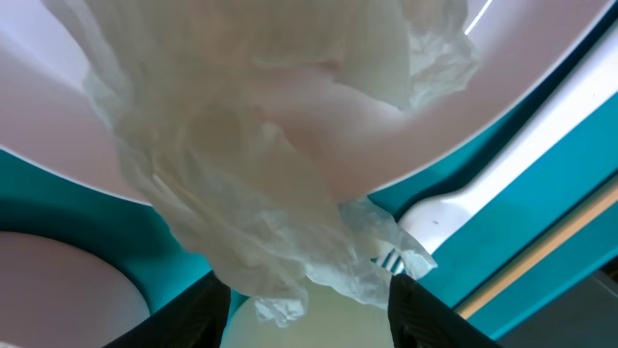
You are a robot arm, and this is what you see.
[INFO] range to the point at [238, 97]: 8.7 cm
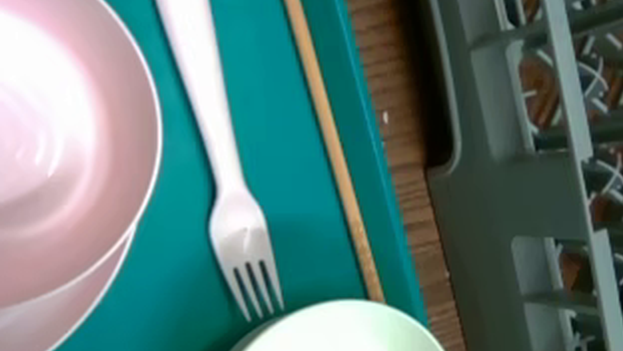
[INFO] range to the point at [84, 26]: 24.3 cm
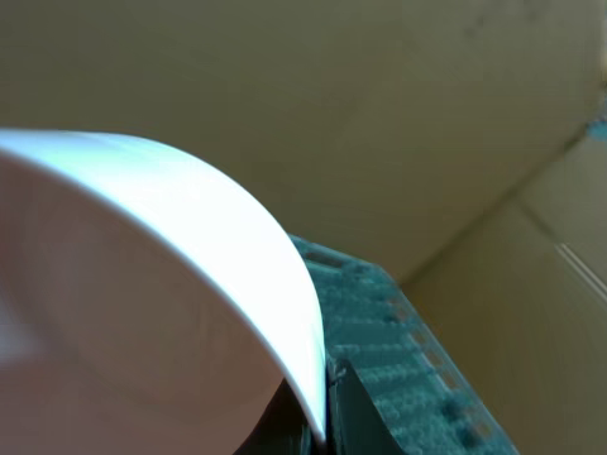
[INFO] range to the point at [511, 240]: 111.1 cm
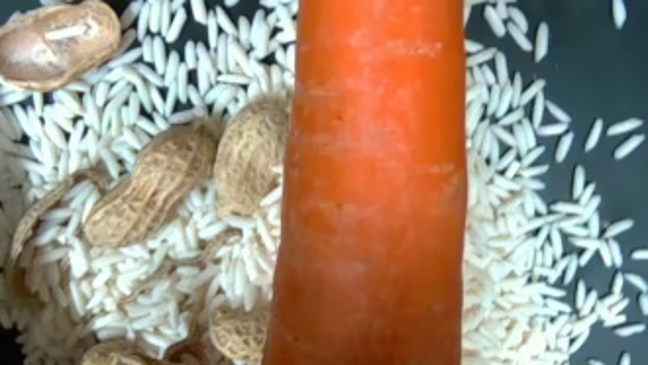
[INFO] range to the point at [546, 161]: 12.6 cm
